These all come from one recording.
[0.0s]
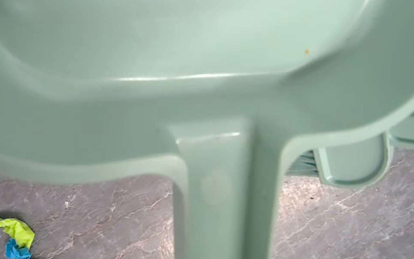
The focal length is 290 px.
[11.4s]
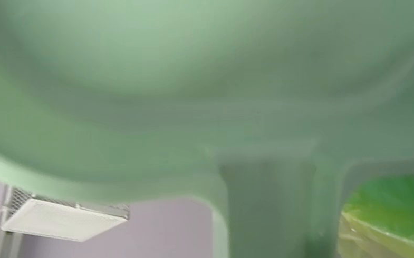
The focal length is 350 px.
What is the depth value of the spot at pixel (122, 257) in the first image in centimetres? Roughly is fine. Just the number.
27
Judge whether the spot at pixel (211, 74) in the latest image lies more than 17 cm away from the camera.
nope
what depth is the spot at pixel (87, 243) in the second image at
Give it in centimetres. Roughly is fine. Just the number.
52
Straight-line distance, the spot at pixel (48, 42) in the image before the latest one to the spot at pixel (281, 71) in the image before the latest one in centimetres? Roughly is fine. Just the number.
7
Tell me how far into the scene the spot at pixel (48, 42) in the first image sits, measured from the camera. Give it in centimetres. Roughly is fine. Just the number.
7
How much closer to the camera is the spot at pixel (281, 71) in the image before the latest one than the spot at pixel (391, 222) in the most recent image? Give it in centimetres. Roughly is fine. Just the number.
8
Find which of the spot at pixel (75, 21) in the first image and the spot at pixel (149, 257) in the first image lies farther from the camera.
spot at pixel (149, 257) in the first image
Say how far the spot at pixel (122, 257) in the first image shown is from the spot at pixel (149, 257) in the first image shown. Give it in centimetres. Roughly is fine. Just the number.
3
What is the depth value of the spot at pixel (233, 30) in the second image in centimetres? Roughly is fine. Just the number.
9
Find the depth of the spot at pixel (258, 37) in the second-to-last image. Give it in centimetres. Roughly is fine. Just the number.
9
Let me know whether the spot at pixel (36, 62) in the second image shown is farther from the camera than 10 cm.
nope
